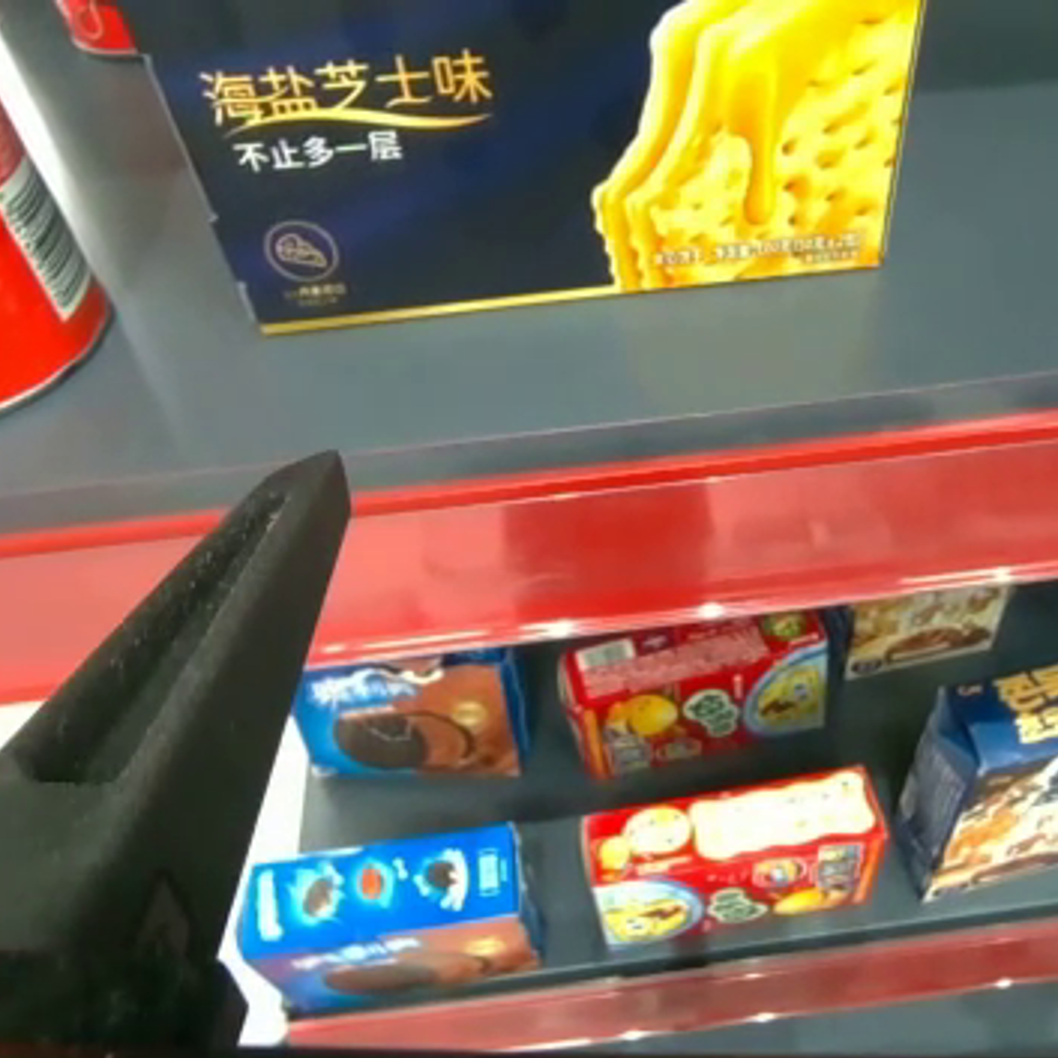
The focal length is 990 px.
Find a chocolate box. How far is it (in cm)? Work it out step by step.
Pixel: (720, 858)
Endpoints: (591, 884), (886, 830)
Span in the image = √((886 - 591)² + (884 - 830)²) = 300 px
True span ≈ 14.2 cm
Depth = focal length · true span / span in the image = 990 · 14.2 / 300 = 46.9 cm
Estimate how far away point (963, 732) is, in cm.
43.3
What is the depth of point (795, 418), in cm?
21.2
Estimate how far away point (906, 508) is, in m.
0.216
